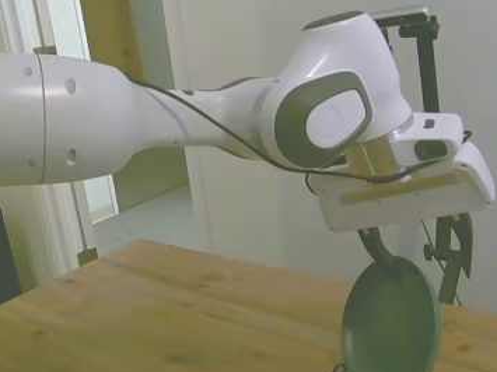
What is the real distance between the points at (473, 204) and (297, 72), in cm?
24.7
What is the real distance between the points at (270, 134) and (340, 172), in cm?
16.0
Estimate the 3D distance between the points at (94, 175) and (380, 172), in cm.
30.9
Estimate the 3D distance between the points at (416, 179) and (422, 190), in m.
0.014
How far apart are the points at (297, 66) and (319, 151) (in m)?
0.089
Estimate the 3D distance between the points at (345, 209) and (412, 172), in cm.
9.7
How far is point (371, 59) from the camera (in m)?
0.553
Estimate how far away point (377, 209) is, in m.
0.652
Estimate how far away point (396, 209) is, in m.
0.640
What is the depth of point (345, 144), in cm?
53.9
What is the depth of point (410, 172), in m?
0.608
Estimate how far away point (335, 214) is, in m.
0.681
